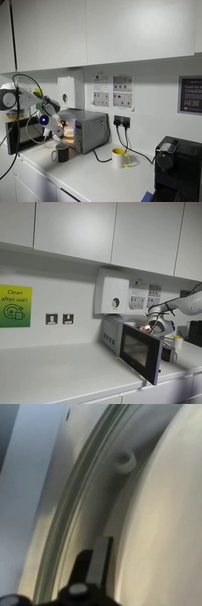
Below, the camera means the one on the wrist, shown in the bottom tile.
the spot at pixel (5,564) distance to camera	6.4 in.
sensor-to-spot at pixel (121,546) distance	7.2 in.
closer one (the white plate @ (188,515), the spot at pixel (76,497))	The spot at pixel (76,497).
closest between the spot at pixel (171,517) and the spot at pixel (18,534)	The spot at pixel (18,534).
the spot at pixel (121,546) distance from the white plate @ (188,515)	3.1 in.
